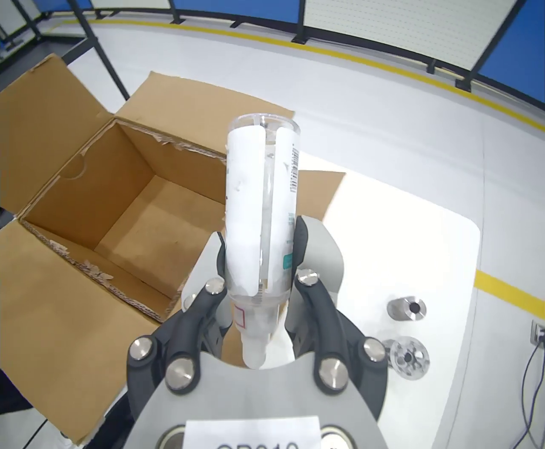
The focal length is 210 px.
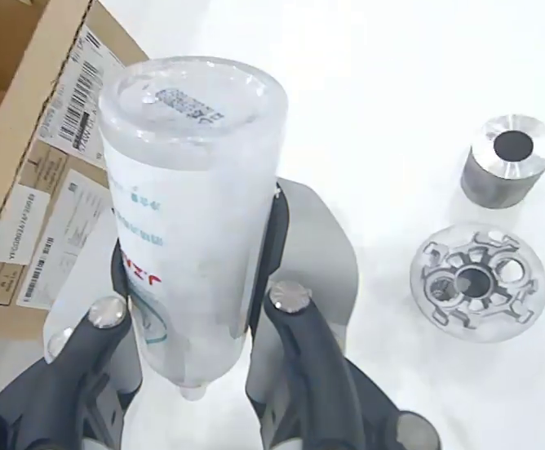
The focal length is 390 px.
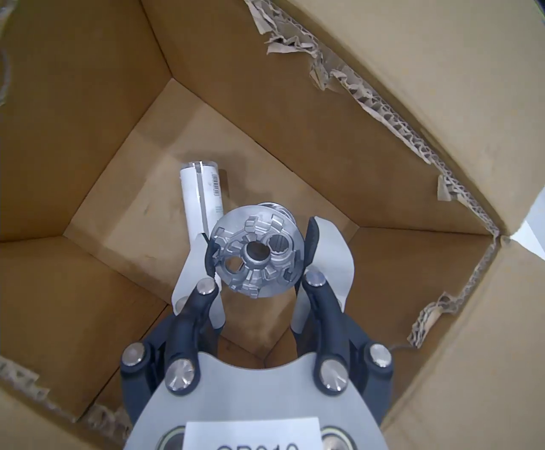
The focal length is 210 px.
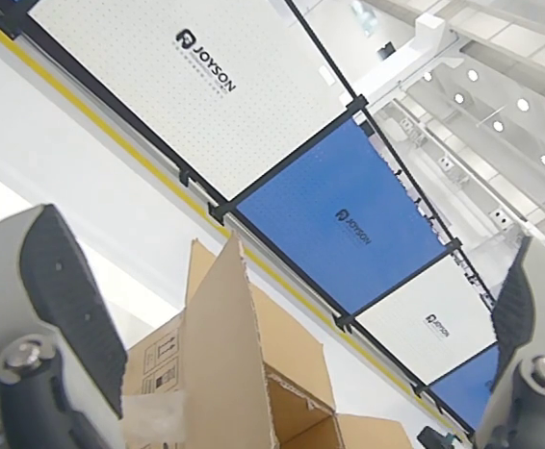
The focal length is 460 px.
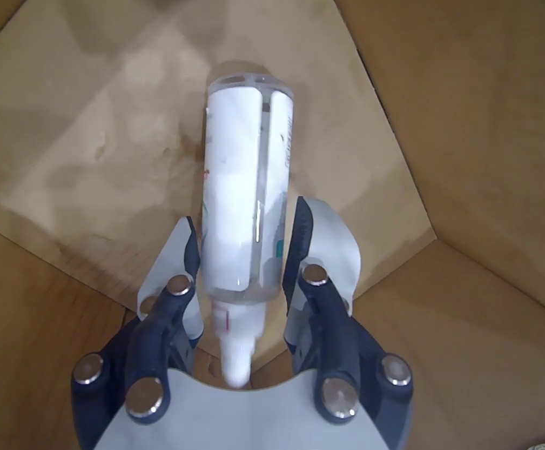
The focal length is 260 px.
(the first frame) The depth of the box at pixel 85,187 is thirty-seven centimetres.
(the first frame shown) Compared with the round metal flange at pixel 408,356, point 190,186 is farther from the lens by eighteen centimetres.
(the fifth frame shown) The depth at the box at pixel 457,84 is ten centimetres.
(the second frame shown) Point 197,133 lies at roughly seven centimetres from the camera.
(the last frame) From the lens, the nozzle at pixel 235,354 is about thirteen centimetres away.
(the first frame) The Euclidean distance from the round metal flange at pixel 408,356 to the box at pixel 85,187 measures sixty-one centimetres.
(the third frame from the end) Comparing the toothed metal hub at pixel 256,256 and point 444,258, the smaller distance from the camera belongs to the toothed metal hub at pixel 256,256.
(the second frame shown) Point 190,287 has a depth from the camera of nine centimetres.
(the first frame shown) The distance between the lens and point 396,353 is twenty-nine centimetres.
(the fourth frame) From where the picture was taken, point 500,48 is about seven hundred twenty-eight centimetres away.
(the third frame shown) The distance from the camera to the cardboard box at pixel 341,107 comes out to twelve centimetres.
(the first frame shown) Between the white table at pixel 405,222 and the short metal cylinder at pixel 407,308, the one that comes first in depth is the short metal cylinder.
